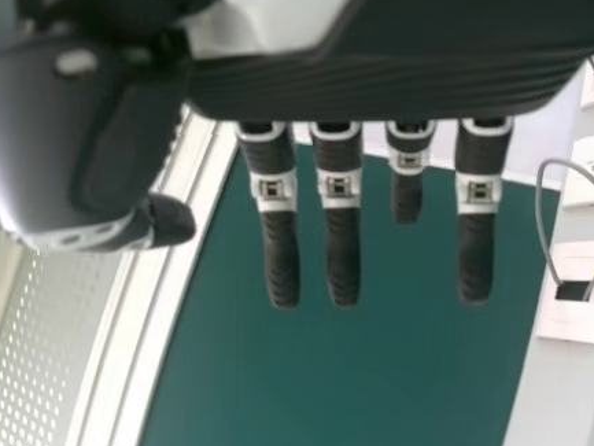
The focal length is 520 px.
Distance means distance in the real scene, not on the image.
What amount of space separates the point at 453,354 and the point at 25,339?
0.757m

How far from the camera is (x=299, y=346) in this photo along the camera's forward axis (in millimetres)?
660

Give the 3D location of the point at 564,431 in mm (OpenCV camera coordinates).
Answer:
(258, 204, 436)

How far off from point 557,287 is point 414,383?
20.3 centimetres

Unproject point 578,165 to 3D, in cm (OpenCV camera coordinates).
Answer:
(31.3, -6.9, 52.6)

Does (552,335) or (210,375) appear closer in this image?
(552,335)

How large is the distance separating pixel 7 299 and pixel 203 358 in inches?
19.67

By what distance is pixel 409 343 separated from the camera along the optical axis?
60.4 cm

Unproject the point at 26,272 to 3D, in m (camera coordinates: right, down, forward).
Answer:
(-0.525, 0.088, 0.936)

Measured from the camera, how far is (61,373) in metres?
0.817

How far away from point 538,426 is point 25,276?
35.80 inches

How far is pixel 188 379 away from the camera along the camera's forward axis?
2.324ft

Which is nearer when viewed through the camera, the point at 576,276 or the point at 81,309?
the point at 576,276

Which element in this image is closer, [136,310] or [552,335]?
[552,335]

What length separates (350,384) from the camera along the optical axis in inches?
24.33

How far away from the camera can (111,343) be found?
78.8 cm

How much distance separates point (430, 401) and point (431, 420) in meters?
0.023

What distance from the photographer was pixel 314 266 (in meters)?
0.688

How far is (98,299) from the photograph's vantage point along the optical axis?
831 mm

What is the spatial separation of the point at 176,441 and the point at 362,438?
27.3 centimetres

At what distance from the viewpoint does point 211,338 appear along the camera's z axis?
0.714 m
